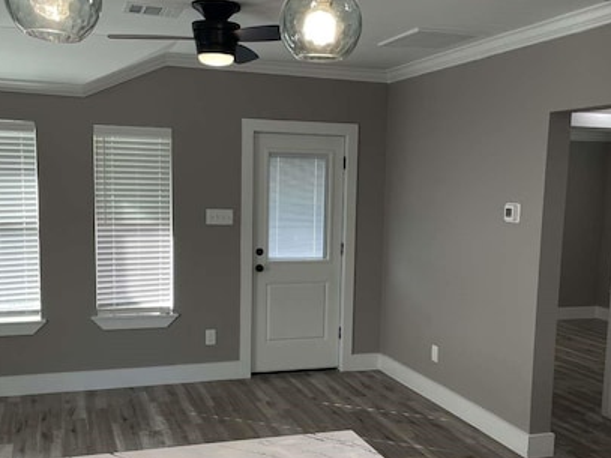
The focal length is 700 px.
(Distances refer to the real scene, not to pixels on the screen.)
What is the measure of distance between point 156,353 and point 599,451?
10.5ft

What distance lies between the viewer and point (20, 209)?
492 cm

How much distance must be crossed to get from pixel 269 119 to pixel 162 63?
0.89 meters

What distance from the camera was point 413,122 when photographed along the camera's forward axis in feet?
17.7

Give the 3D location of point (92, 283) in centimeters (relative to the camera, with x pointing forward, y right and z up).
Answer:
(512, -157, -40)

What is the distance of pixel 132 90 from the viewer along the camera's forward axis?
16.8 feet

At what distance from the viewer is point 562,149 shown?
400 cm

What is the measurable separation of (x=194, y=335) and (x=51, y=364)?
3.51 feet

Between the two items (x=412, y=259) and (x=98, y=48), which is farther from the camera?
(x=412, y=259)

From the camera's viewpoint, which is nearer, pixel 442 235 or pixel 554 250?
pixel 554 250

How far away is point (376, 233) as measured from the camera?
19.1 ft

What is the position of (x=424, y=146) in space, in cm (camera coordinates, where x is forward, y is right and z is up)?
(523, 88, 61)

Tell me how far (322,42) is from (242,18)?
2.46m

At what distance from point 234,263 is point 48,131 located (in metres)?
1.65

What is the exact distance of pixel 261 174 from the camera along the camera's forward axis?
18.0 feet

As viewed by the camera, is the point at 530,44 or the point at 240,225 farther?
the point at 240,225

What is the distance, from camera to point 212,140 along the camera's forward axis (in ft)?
17.5

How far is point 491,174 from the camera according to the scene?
445 cm

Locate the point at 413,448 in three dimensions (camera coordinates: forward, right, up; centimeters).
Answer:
(415, 66, -133)

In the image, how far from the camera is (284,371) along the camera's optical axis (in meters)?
5.71

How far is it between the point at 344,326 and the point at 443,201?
1.45 m
